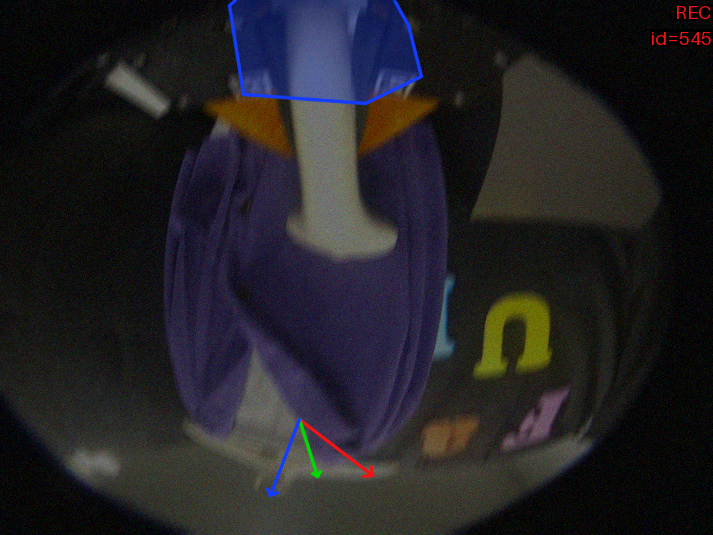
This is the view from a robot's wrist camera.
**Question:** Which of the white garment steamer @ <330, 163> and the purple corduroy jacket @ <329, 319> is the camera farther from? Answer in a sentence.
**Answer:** Depth comparison of the white garment steamer @ <330, 163> and the purple corduroy jacket @ <329, 319>: the farther is the purple corduroy jacket.

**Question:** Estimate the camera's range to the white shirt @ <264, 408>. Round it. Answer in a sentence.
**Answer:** The camera sees the white shirt @ <264, 408> at a depth of 25 cm.

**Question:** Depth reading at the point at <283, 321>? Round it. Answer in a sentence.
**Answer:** In camera coordinates, the point at <283, 321> has a depth of 25 cm.

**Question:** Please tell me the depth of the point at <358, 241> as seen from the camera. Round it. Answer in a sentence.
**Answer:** The z-distance from the camera to the point at <358, 241> is 17 cm.

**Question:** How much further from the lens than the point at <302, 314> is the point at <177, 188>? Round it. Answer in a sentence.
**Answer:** Along the optical axis, the point at <177, 188> is offset behind the point at <302, 314> by 6 cm.

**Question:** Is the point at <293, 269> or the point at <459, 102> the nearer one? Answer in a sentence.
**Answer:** Between the point at <459, 102> and the point at <293, 269>, the nearer to the camera turns out to be the point at <459, 102>.

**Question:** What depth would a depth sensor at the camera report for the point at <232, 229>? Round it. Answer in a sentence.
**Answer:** The camera is separated from the point at <232, 229> by 27 cm.

